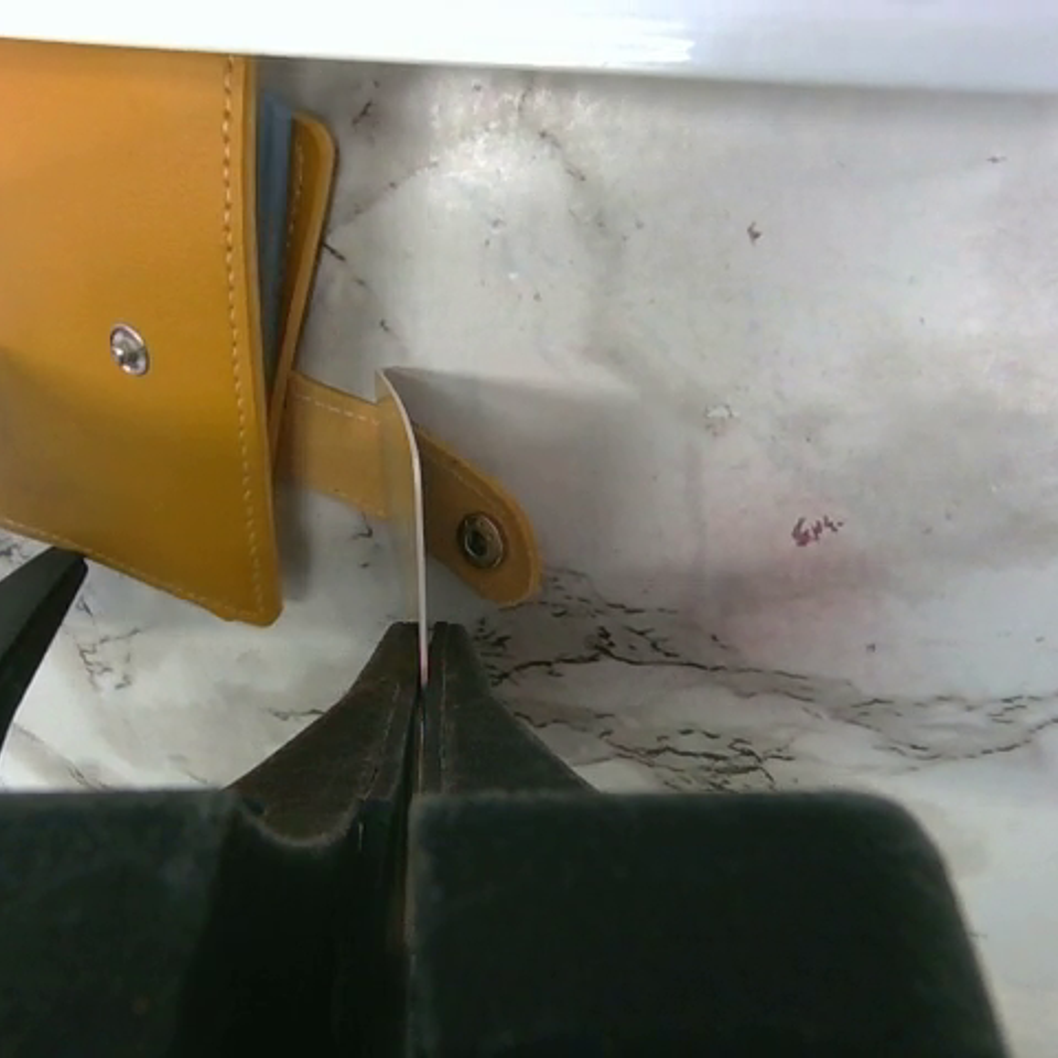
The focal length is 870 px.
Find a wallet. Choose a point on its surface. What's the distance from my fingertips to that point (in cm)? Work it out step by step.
Where the fingertips would meet: at (433, 648), depth: about 14.9 cm
Wallet: at (146, 199), depth: about 13.2 cm
Forward = object depth - fingertip depth = 13.2 - 14.9 = -1.7 cm
Right of the fingertips: about -4.4 cm
Down from the fingertips: about -7.1 cm
Total distance = sqrt(forward^2 + right^2 + down^2) = sqrt((-1.7)^2 + (-4.4)^2 + (-7.1)^2) = 8.5 cm
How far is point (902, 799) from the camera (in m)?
0.141
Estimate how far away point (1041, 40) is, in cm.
9.7
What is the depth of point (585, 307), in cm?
13.2
